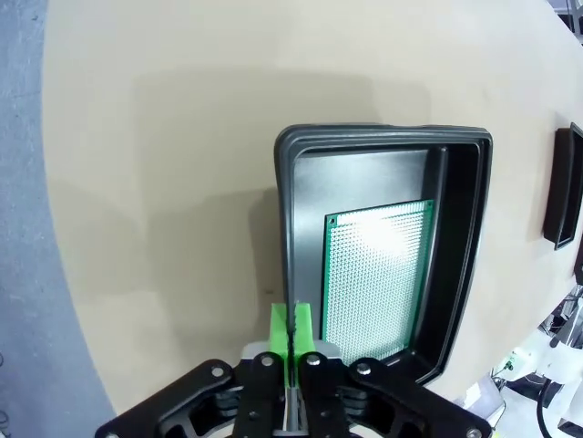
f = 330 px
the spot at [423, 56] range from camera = 203 mm
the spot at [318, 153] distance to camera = 139 mm
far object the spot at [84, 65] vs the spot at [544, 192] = the spot at [544, 192]
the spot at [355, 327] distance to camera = 186 mm
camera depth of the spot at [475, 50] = 229 mm
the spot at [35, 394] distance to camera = 881 mm
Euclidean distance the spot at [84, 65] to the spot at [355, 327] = 201 mm
